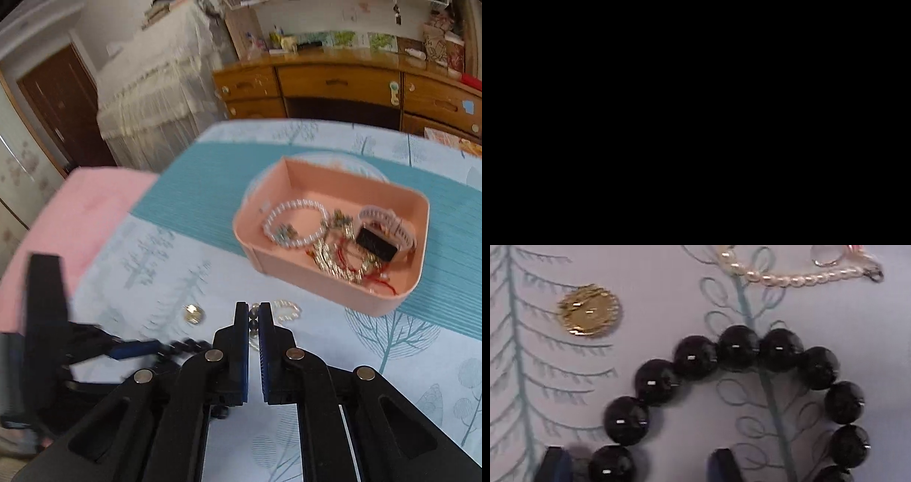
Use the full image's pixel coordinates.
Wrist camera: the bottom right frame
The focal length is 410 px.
Q1. Estimate how far from the lens the gold round pendant at pixel x=588, y=309 is. I need it in millimeters. Roughly is fine.
A1. 140 millimetres, roughly.

Q2. The gold round pendant at pixel x=588, y=309 — how wide is it in reality? I need it in millimeters. Roughly is fine.
A2. 22 millimetres wide.

